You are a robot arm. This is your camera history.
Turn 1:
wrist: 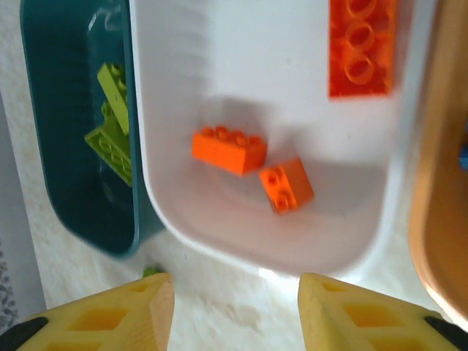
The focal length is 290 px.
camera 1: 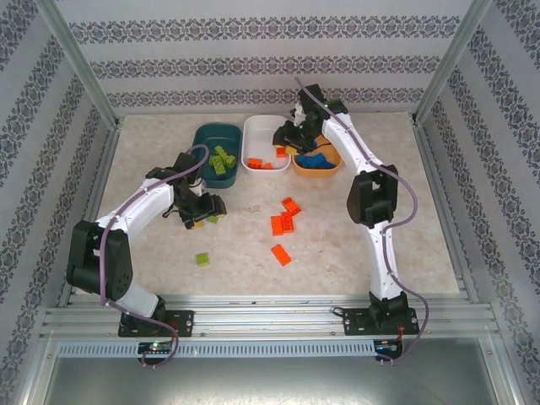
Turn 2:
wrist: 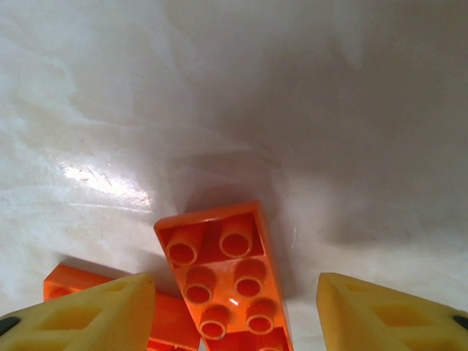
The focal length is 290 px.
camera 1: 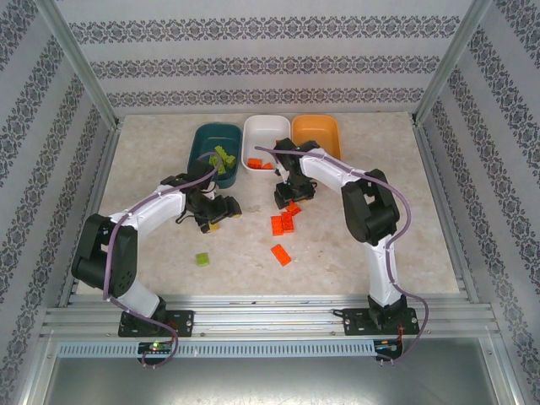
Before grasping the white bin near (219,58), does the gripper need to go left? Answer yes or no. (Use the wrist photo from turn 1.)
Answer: Yes.
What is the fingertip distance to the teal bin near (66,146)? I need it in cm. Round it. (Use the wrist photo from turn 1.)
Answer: 30 centimetres.
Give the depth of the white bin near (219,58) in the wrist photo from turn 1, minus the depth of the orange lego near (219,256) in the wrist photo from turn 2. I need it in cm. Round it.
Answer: 14 centimetres.
